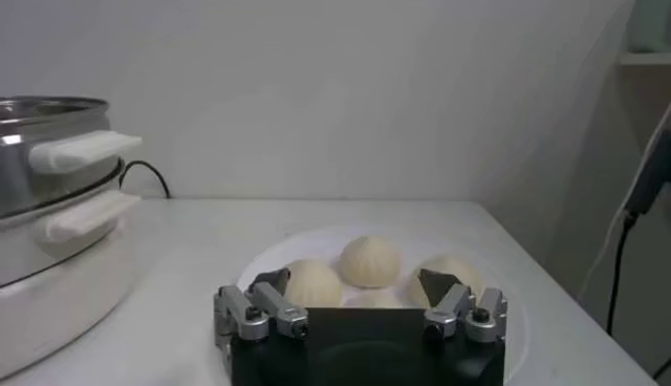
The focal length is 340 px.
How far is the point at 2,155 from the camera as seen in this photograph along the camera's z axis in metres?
0.257

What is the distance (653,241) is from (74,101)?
92.1 cm

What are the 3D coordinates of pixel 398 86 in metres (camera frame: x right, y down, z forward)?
(0.106, -0.193, 0.613)

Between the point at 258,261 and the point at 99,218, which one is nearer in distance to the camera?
the point at 99,218

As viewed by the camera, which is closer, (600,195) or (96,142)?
(96,142)

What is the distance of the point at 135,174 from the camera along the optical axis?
680mm

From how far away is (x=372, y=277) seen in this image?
0.412m

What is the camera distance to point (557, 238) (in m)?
0.717

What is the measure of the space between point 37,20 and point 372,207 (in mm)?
678

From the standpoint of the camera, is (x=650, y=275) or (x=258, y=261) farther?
(x=650, y=275)

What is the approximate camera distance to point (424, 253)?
516 mm

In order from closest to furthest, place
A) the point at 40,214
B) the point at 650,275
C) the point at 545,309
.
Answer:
the point at 40,214
the point at 545,309
the point at 650,275

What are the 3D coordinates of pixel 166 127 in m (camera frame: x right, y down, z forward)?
(-0.328, -0.127, 0.646)

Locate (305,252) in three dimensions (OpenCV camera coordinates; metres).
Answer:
(-0.046, 0.079, 0.472)

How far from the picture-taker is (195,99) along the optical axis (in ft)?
2.065

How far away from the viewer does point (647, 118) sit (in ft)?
2.041

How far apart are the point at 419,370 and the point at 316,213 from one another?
0.536 metres

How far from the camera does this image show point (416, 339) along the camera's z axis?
142mm

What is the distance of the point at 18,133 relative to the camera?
10.41 inches

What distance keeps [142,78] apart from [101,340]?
1.530 feet

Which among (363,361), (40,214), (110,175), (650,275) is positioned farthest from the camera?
(650,275)

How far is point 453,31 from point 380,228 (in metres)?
0.355

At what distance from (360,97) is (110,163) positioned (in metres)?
0.407
